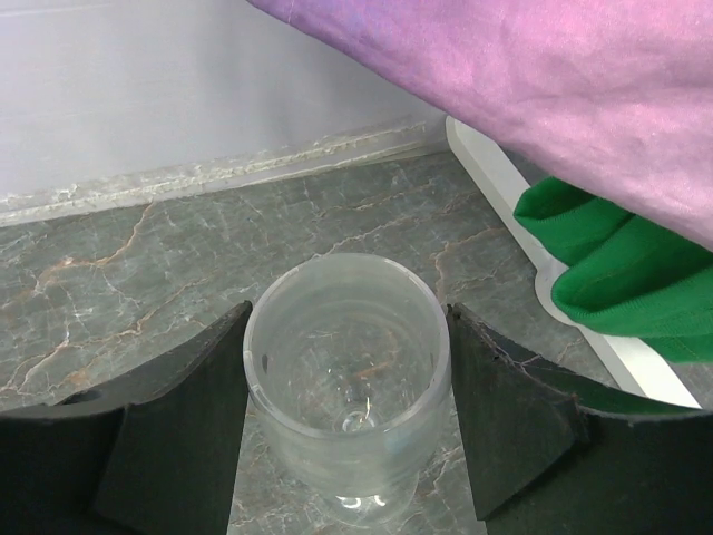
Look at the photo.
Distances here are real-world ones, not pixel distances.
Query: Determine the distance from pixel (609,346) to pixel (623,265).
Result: 123 millimetres
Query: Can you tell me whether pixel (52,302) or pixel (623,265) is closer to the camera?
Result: Pixel (623,265) is nearer.
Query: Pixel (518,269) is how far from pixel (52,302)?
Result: I'd say 350 millimetres.
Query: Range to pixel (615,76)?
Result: Close to 114 millimetres.
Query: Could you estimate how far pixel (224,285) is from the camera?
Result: Approximately 323 millimetres.
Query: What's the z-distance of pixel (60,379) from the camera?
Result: Estimated at 284 millimetres.
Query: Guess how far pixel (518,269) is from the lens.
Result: Somewhere near 348 millimetres.
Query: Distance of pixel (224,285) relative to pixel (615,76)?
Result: Estimated: 275 millimetres.
